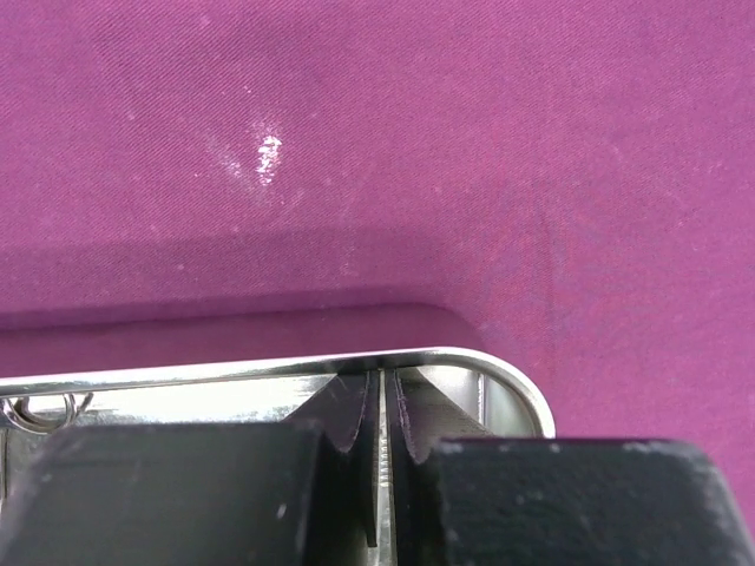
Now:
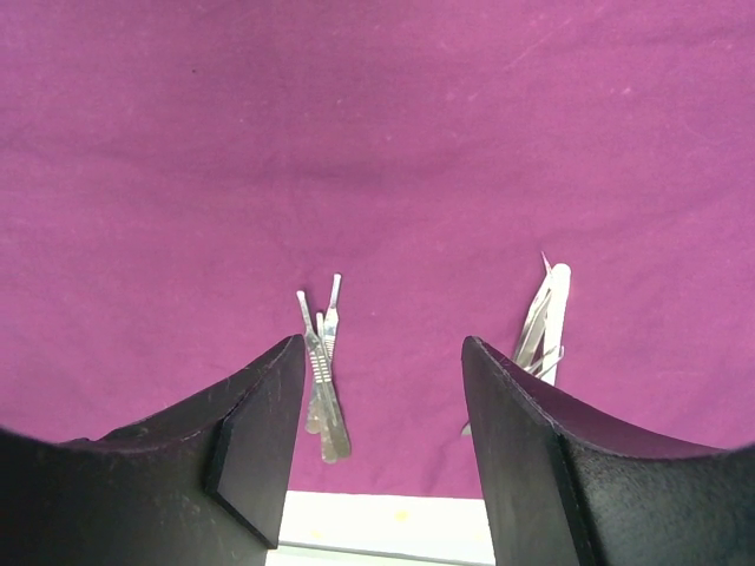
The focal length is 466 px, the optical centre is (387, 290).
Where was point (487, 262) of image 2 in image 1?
out of view
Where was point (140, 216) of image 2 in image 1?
out of view
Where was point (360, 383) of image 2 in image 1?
out of view
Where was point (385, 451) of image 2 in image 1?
out of view
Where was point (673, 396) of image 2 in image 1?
out of view
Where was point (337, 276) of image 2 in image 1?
out of view
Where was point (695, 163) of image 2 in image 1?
out of view
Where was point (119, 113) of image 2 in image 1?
out of view
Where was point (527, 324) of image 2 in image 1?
out of view
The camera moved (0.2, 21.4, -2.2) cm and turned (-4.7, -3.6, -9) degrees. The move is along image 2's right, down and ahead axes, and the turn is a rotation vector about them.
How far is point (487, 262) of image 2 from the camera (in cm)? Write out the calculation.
Same point in image 1: out of view, so can't triangulate
Depth by eye ≈ 26.1 cm
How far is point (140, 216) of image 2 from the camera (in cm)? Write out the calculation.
Same point in image 1: out of view, so can't triangulate
Depth by eye ≈ 26.6 cm
